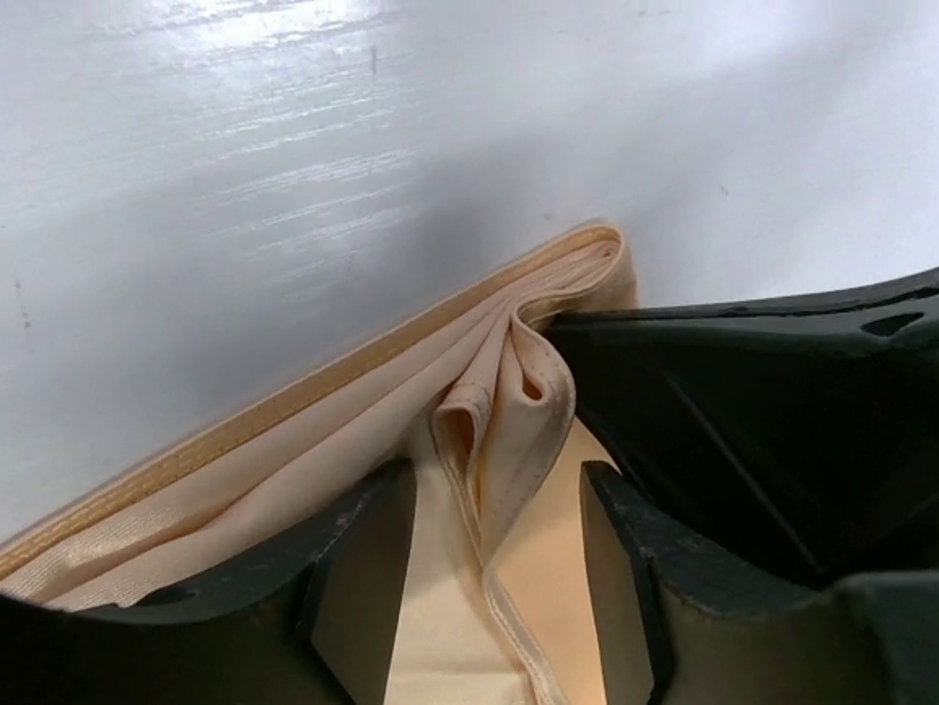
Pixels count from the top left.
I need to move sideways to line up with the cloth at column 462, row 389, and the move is 0.7 centimeters to the left.
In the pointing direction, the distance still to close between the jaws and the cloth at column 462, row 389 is 0.7 centimeters.
